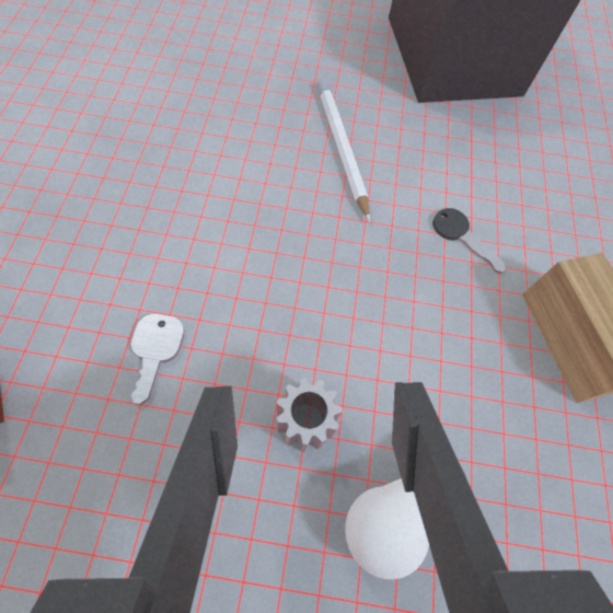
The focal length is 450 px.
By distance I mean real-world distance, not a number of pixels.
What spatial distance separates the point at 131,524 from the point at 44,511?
35mm

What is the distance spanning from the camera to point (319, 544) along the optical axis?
17.7cm

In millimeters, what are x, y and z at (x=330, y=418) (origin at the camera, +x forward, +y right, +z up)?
(175, 9, -44)

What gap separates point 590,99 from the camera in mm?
296

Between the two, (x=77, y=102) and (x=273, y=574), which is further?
(x=77, y=102)

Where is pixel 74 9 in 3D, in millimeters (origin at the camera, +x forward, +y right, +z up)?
(304, -157, 202)

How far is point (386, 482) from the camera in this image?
0.188 metres

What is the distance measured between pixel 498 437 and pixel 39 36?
35.9cm

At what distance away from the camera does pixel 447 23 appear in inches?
9.37

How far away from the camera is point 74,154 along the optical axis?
251 mm

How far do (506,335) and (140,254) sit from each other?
18.7 centimetres

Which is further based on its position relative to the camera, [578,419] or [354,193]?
[354,193]

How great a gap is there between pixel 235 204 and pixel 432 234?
108 mm

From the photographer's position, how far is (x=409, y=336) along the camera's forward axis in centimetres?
21.6

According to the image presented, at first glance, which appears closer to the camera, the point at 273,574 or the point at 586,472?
the point at 273,574

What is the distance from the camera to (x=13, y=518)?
0.571 feet

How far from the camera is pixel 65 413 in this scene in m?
0.192
